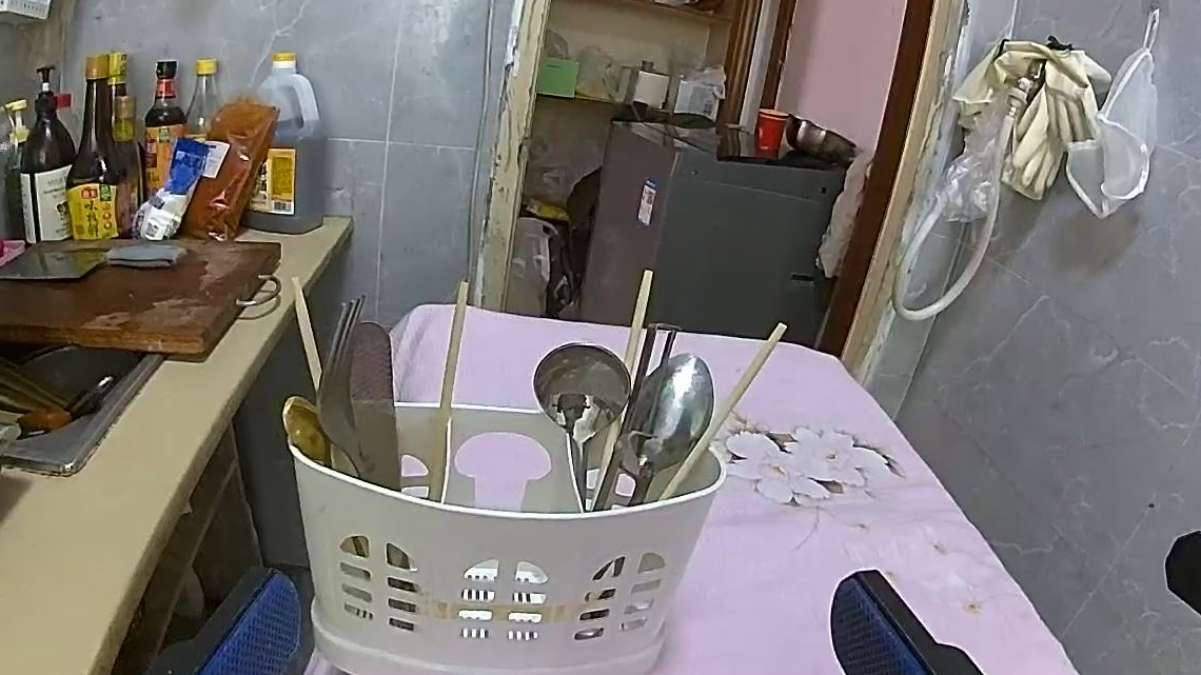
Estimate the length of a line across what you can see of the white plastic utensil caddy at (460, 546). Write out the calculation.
Actual span ≈ 17.2 cm
Edges: (306, 541), (691, 555)
Apparent span = √((691 - 306)² + (555 - 541)²) = 385 px
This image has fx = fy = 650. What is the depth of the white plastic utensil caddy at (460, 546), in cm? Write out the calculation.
Depth = focal length · actual span / apparent span = 650 · 17.2 / 385 = 29.0 cm
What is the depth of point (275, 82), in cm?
74.7
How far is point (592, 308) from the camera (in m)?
1.838
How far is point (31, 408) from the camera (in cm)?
40.9
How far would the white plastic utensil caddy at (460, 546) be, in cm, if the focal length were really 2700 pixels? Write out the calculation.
Depth = focal length · actual span / apparent span = 2700 · 17.2 / 385 = 120.6 cm
